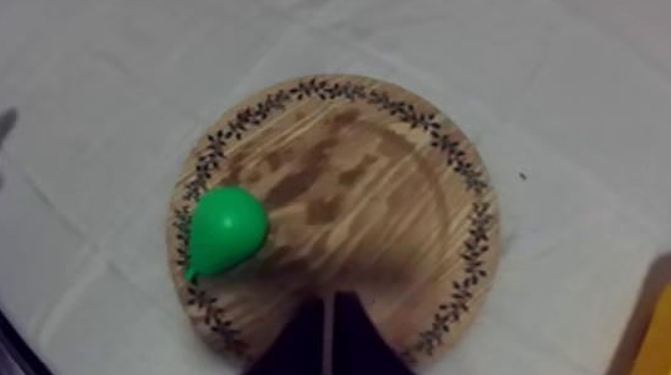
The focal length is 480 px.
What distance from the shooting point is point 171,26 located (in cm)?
53.1

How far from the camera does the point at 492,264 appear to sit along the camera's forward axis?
0.41 meters

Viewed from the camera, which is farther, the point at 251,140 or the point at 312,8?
the point at 312,8

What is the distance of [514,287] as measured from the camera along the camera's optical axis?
0.42m

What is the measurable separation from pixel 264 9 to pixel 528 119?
0.32m

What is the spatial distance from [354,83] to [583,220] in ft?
0.89

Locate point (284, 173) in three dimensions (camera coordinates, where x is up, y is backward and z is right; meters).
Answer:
(0.013, -0.460, -0.049)

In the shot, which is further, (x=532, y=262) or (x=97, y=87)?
(x=97, y=87)

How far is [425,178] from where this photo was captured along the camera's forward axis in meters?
0.45

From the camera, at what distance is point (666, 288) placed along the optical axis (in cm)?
38.0

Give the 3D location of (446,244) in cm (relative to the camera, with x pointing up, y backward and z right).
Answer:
(-5.1, -42.6, 10.0)

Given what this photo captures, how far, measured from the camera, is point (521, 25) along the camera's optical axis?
20.40 inches

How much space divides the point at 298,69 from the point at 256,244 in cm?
20.0

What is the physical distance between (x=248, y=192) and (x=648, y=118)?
1.487ft

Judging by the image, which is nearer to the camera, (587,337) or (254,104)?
(587,337)

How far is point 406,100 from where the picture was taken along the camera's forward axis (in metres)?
0.47

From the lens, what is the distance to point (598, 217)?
0.44 m

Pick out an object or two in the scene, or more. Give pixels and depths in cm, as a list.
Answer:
- basket [660,364]: 31.4 cm
- board [388,189]: 45.0 cm
- pear [224,229]: 39.1 cm
